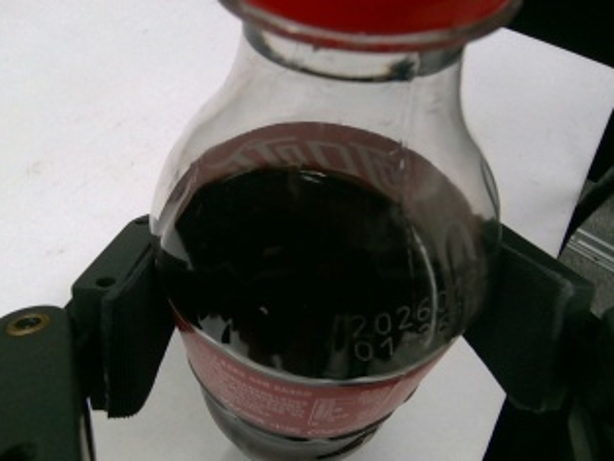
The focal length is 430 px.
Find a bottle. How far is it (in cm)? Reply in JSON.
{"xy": [324, 224], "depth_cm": 6.5}
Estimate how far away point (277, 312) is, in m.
0.069
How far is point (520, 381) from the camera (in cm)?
8.4
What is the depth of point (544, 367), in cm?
7.8
